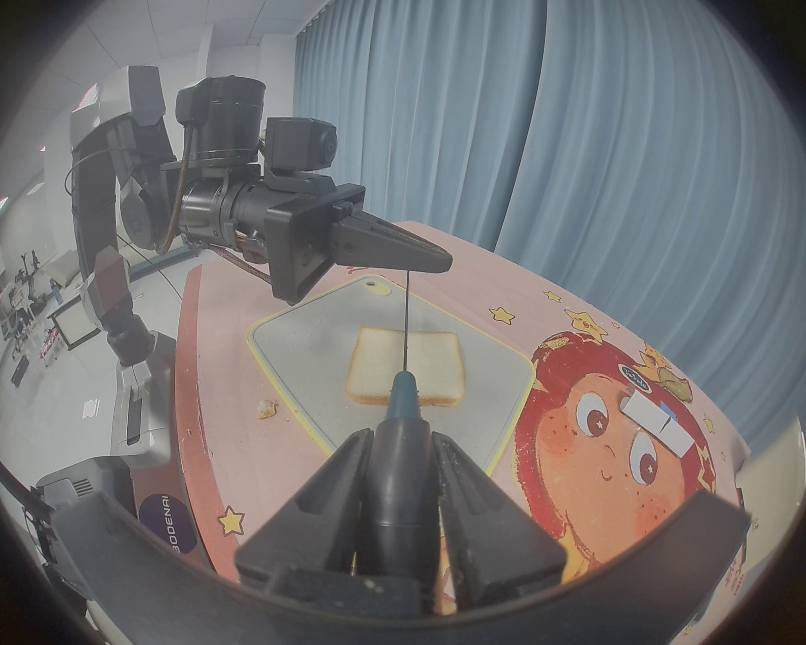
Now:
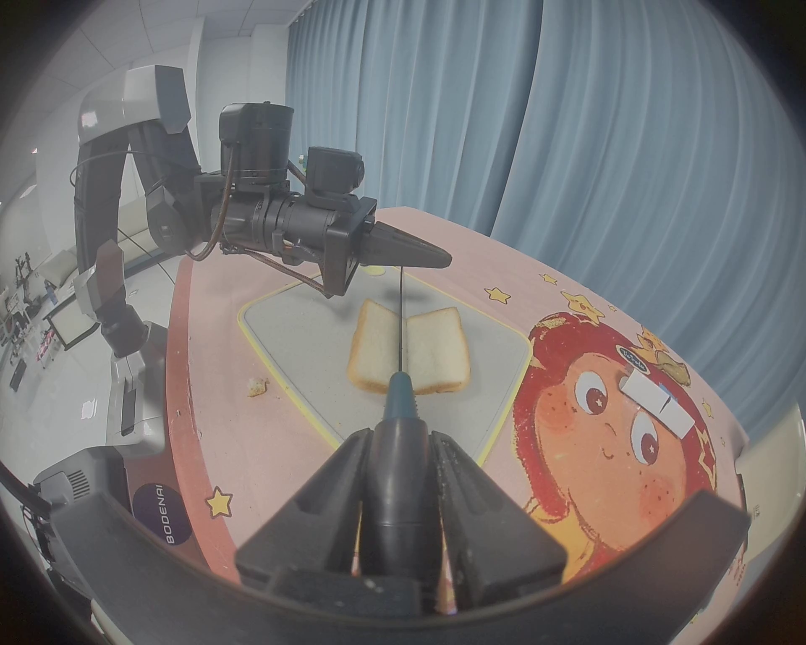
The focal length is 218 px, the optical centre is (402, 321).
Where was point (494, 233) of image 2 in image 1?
[498, 249]
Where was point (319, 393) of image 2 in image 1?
[328, 417]
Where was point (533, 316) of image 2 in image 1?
[537, 337]
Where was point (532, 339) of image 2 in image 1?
[535, 361]
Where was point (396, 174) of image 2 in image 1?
[401, 187]
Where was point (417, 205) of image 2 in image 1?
[422, 218]
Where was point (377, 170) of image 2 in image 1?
[383, 183]
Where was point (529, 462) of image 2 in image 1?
[528, 484]
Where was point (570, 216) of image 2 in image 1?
[574, 229]
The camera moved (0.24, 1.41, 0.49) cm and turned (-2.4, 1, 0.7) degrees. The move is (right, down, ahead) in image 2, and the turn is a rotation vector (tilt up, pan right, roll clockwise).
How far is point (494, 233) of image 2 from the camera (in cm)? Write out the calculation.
In image 1: (498, 249)
Lens distortion: too large to triangulate
Estimated depth ≈ 86.6 cm
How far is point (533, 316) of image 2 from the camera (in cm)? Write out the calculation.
In image 1: (537, 337)
Lens distortion: too large to triangulate
Estimated depth ≈ 25.3 cm
